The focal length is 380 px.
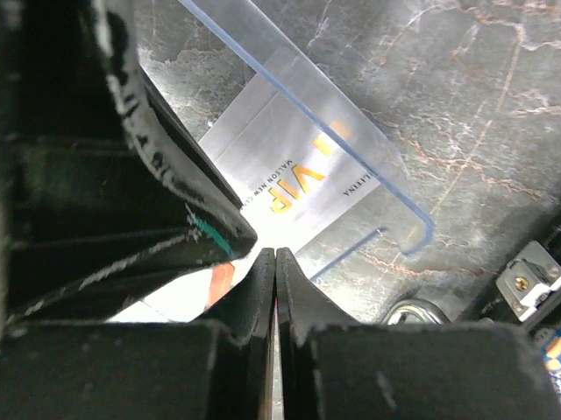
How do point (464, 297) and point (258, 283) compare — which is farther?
point (464, 297)

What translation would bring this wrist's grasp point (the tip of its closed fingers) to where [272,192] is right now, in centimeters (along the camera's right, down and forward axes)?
(-0.2, -2.6, 2.5)

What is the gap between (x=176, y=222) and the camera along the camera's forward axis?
0.335ft

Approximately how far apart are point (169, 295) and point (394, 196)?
0.423 feet

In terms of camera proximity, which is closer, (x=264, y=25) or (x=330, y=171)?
(x=264, y=25)

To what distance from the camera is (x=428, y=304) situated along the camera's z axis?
0.635ft

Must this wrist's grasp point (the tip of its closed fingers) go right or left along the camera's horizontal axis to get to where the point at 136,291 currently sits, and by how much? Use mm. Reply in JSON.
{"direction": "left", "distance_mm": 41}

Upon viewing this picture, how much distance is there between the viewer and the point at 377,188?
170 mm

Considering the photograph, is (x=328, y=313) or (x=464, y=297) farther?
(x=464, y=297)

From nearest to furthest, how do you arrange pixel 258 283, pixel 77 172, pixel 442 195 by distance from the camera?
1. pixel 77 172
2. pixel 258 283
3. pixel 442 195

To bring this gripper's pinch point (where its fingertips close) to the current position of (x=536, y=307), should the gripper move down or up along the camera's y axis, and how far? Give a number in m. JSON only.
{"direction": "down", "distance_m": 0.023}

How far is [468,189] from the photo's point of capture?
0.559 feet

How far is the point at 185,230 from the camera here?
107 mm

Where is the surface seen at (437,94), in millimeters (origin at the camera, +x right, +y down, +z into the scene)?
(63, -46, 150)

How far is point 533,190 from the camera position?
6.60 inches

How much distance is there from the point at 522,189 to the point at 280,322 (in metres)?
0.14

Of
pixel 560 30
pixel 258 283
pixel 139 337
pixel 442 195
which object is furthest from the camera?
pixel 442 195

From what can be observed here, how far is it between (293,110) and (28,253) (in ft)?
0.36

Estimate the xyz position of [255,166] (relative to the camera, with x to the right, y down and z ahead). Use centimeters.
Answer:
(-1.1, -1.9, 16.9)

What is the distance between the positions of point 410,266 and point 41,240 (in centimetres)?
16.8

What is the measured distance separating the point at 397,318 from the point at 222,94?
145 mm

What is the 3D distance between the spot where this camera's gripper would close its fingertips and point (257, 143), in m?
0.05

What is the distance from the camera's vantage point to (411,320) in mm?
202

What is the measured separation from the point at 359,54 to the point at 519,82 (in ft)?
0.20

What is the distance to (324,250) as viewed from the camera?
19.5cm

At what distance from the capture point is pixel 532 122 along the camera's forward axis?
153 mm

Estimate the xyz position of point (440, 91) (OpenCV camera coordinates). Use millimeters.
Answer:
(63, -47, 149)
